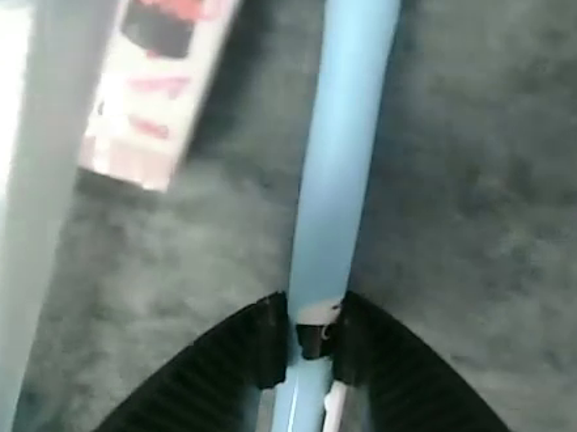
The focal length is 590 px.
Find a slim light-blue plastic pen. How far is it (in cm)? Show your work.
Pixel: (344, 156)
Edge pixels: (297, 214), (359, 223)
Apparent span = sqrt((359 - 297)^2 + (223 - 214)^2) = 63 px
True span: about 1.2 cm
Distance from the camera = focal length * true span / apparent span = 590 * 1.2 / 63 = 11.2 cm
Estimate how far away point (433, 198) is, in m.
0.118
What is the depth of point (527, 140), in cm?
11.2
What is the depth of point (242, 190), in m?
0.118
